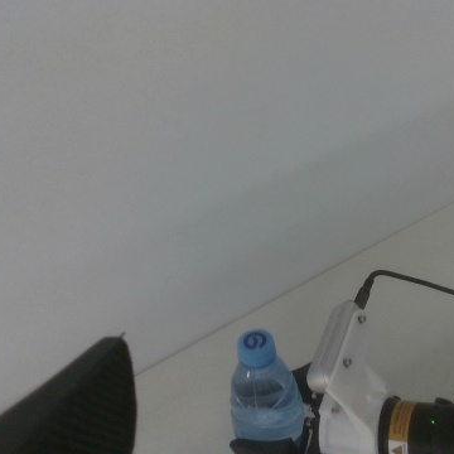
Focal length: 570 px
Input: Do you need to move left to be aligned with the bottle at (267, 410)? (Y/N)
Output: Y
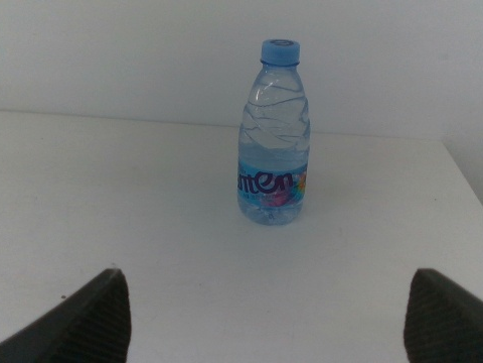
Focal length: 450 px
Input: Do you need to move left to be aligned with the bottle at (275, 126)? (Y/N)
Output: N
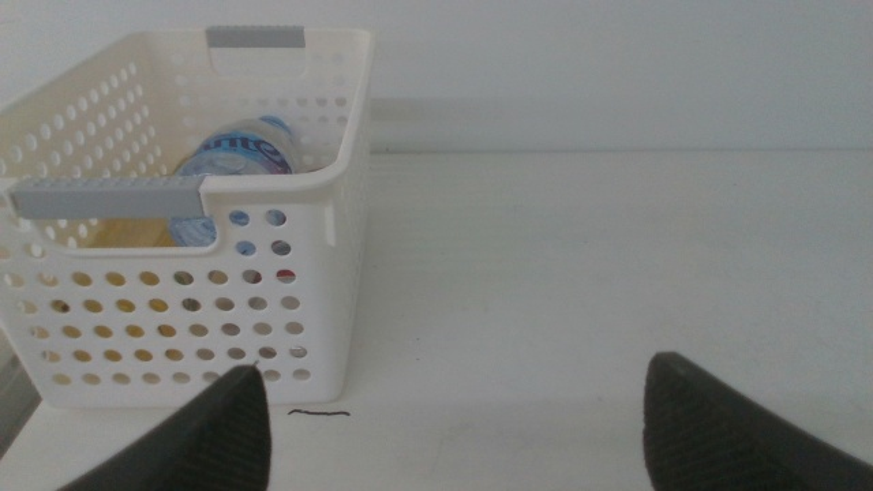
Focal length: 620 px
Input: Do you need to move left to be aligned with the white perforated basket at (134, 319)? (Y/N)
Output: Y
